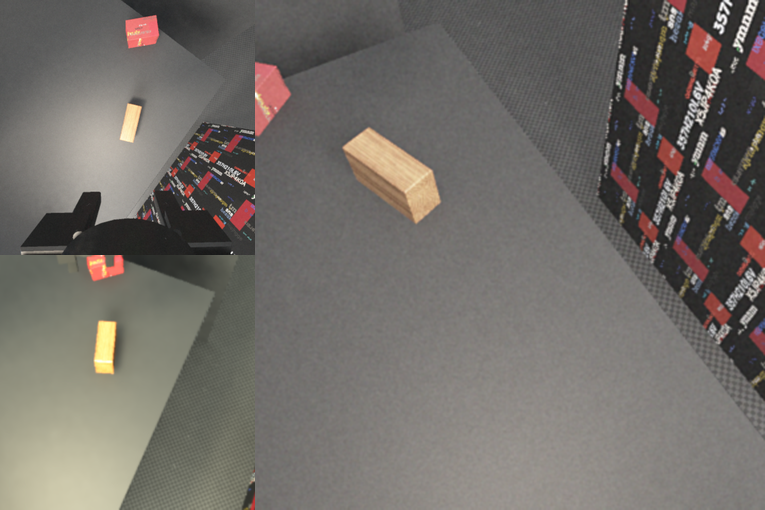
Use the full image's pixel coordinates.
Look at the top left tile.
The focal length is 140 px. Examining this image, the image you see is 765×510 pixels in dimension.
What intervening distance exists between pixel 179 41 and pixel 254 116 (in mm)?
837

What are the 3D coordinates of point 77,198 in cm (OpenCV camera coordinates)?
(-15.8, 22.7, 44.5)

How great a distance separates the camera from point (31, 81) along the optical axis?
0.400 meters

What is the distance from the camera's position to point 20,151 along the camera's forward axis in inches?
16.73

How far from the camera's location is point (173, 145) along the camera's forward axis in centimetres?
42.5

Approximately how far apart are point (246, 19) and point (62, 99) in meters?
0.668

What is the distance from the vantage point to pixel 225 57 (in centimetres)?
99.6

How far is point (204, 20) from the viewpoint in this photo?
0.571m

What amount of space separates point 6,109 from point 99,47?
1.066 feet

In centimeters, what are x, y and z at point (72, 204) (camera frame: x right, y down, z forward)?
(-17.6, 24.8, 44.7)

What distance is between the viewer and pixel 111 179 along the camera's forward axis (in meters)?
0.438

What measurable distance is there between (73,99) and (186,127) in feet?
1.137

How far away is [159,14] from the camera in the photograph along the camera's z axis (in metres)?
0.693

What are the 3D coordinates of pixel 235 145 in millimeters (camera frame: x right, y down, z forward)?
(530, 87, 670)

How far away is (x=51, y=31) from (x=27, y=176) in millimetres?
427

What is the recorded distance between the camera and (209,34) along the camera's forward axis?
2.033 feet

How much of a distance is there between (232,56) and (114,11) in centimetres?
102.6

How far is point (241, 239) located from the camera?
440 millimetres
